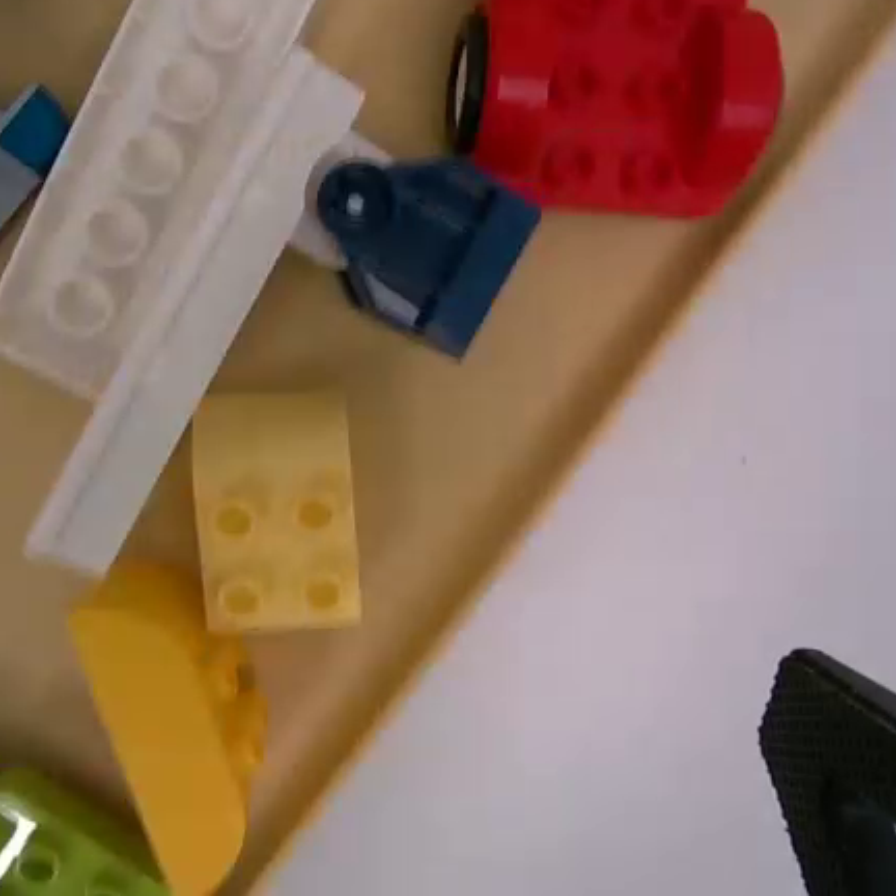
How far must you still advance to be level with the tray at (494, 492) (inches)? Answer: roughly 3.5 inches
What left-right shift would put the TCP in line with the pale yellow brick (inches)? Answer: 0.8 inches to the left
what's the forward distance to the pale yellow brick from the fingertips along the tool axis
Measure in inches. Answer: roughly 2.7 inches
Relative to the gripper, how far over to the left or right is the tray (inches)? Answer: 1.0 inches to the right
